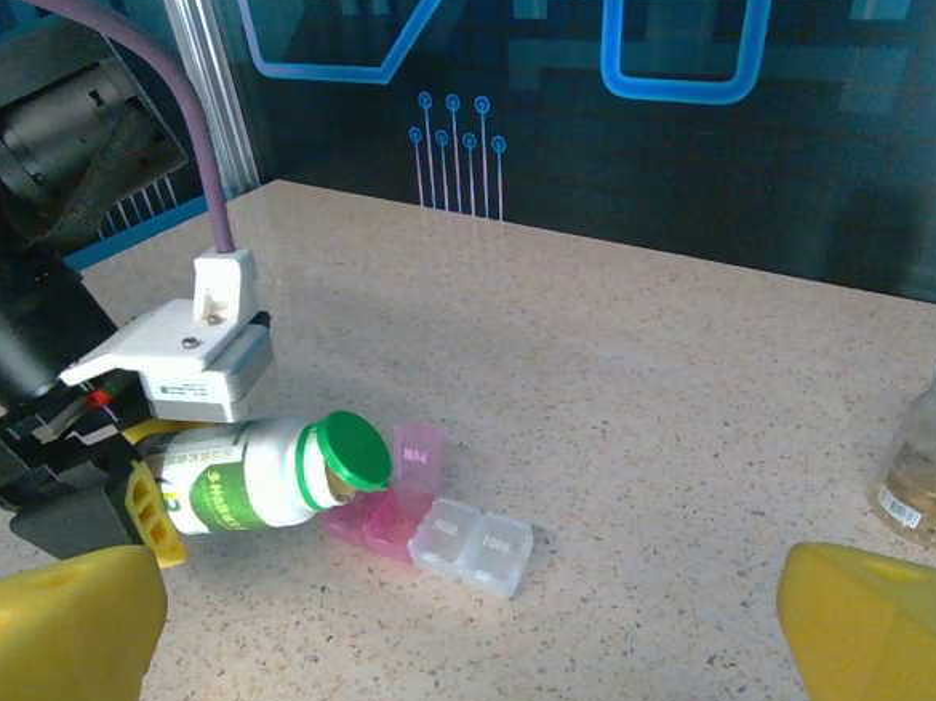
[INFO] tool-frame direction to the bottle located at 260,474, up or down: down
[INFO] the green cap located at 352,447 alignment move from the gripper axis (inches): left: 1.9 / down: 3.5
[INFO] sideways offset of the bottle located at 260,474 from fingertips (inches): left: 3.4
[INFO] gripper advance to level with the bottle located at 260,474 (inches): 5.7
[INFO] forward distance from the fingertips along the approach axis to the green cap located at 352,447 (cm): 15.7
